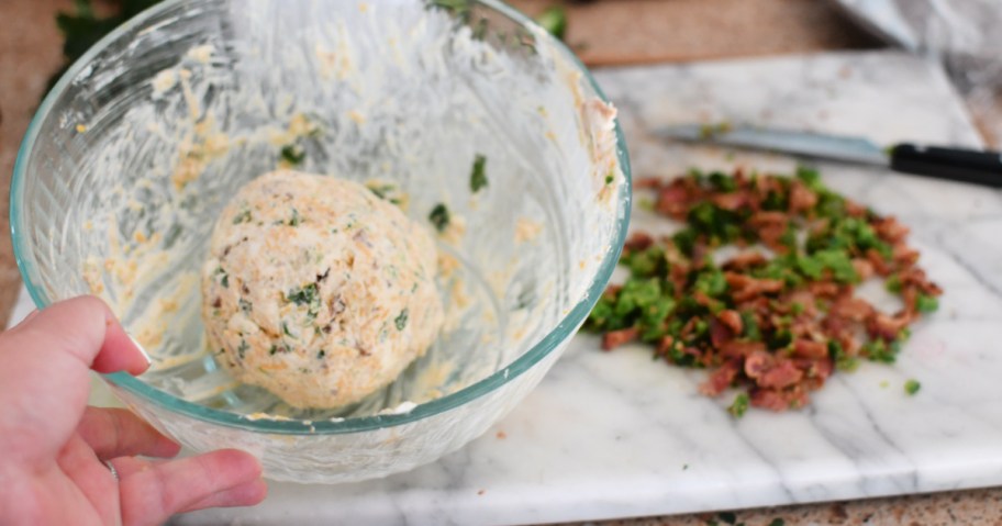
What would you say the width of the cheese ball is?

0.100 meters

